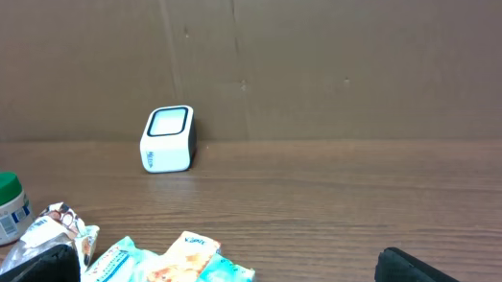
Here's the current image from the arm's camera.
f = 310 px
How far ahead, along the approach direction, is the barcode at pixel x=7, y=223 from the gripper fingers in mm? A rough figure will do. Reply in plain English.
Roughly 264 millimetres.
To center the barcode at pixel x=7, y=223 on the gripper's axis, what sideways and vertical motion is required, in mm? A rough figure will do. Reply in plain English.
It's 304 millimetres left and 198 millimetres down in the gripper's frame.
